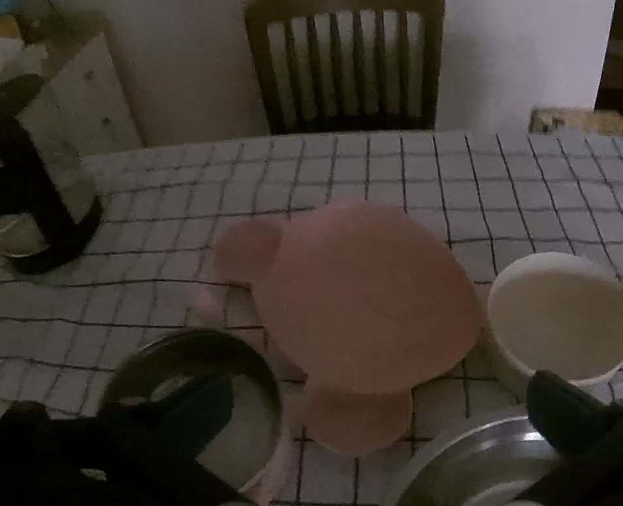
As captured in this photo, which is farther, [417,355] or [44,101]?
[44,101]

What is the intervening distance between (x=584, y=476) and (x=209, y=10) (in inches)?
48.30

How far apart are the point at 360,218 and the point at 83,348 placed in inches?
10.99

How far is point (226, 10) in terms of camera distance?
3.512 feet

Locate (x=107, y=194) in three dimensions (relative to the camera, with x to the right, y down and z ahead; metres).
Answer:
(-0.252, -0.071, 0.557)

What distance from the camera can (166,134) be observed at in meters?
1.339

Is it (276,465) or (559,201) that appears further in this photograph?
(559,201)

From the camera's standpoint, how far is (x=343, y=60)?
1.131 metres

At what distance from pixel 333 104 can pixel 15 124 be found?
938 mm

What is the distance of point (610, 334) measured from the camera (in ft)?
0.927

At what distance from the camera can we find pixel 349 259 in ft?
1.340

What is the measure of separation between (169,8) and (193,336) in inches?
41.12

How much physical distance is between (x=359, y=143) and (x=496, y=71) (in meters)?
0.777

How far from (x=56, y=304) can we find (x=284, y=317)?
0.251 m

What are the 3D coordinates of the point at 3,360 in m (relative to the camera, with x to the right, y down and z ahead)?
(-0.310, 0.102, 0.403)

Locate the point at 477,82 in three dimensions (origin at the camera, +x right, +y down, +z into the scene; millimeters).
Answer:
(419, -447, 1151)

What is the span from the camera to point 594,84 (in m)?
1.101

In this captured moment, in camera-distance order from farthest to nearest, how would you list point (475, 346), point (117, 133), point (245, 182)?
1. point (117, 133)
2. point (245, 182)
3. point (475, 346)

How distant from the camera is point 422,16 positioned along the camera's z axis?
100.9 centimetres

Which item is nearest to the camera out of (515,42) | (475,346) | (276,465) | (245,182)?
(276,465)

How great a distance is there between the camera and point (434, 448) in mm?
252

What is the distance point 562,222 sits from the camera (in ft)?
1.407

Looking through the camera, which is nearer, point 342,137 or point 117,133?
point 342,137
